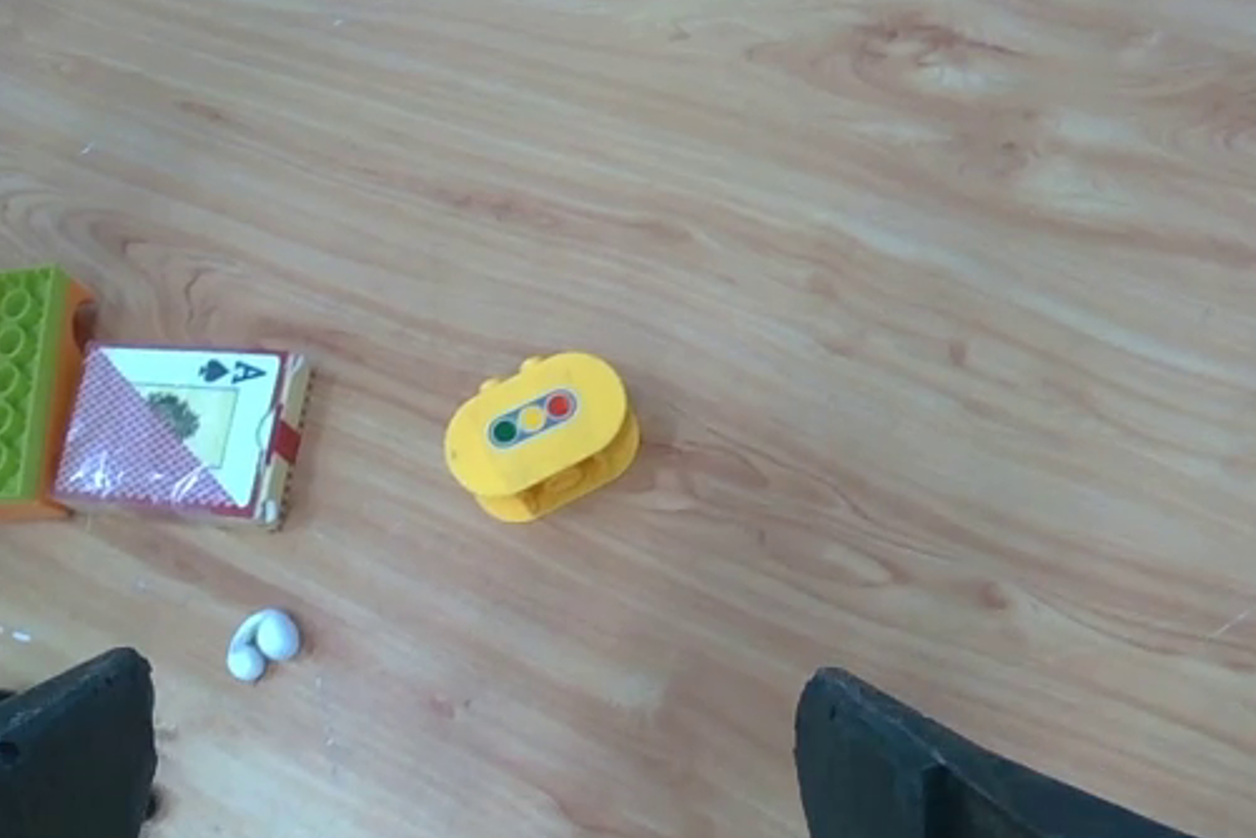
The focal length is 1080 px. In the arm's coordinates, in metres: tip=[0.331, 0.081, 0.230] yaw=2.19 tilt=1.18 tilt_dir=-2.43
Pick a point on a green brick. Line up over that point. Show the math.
Green brick: pixel (13, 380)
Going straight down, the gripper lands at: (644, 791)
Gap right in the picture ≈ -0.240 m
Gap up in the picture ≈ 0.160 m
Picture right, in the arm's axes = (cos(yaw), sin(yaw)) = (cos(2.19), sin(2.19)) = (-0.580, 0.814)
Picture up, in the arm's axes = (-sin(yaw), cos(yaw)) = (-0.814, -0.580)
Move = gap right × picture right + gap up × picture up = -0.240 × (-0.580, 0.814) + 0.160 × (-0.814, -0.580) = (0.009, -0.288) m
Goal = tip + move = (0.331, 0.081) + (0.009, -0.288) = (0.340, -0.207) m
Distance to move = √(0.009² + (-0.288)²) = 0.288 m
Lined up before moving (within 0.02 m)? 0.288 ≥ 0.02, so no
